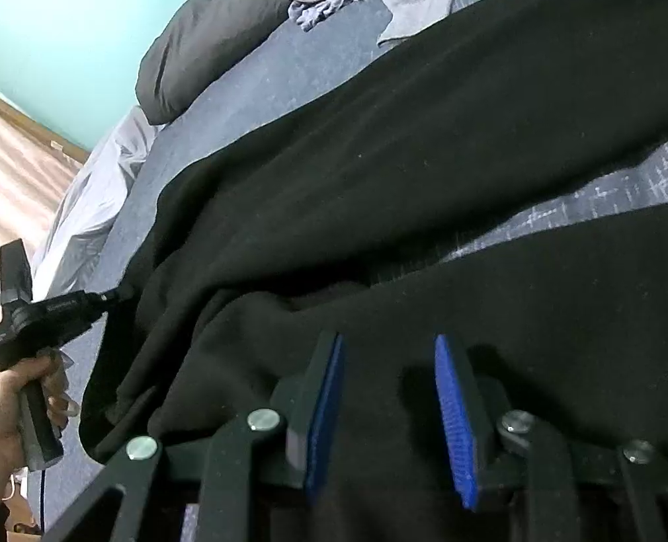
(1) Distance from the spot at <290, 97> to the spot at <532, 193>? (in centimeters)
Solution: 38.6 cm.
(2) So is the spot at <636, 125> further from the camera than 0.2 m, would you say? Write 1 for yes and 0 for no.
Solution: 0
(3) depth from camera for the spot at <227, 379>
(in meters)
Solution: 0.187 m.
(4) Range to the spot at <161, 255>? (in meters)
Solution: 0.423 m.
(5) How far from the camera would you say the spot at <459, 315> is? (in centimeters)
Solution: 13.8 cm.
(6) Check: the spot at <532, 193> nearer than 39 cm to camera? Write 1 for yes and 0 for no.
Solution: 1
